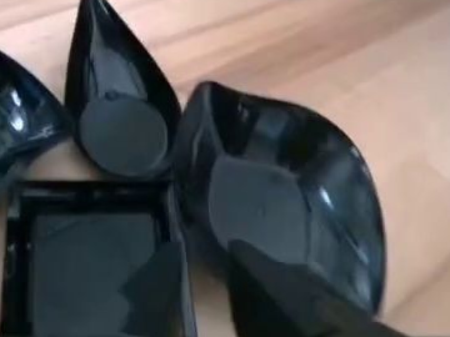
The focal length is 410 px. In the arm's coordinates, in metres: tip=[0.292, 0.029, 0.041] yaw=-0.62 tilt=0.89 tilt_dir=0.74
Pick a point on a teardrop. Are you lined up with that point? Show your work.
Teardrop: at (118, 100)
Spot straight below the gripper: (164, 306)
Error right in the image ≈ -0.024 m
Error up in the image ≈ 0.087 m
Image right, in the arm's axes = (cos(yaw), sin(yaw)) = (cos(-0.62), sin(-0.62)) = (0.814, -0.581)
Image up, in the arm's axes = (-sin(yaw), cos(yaw)) = (0.581, 0.814)
Move = error right × image right + error up × image up = -0.024 × (0.814, -0.581) + 0.087 × (0.581, 0.814) = (0.031, 0.085) m
Target = tip + move = (0.292, 0.029) + (0.031, 0.085) = (0.323, 0.114) m
Length of the move = √(0.031² + 0.085²) = 0.090 m
Lined up (within 0.02 m)? 0.090 ≥ 0.02, so no
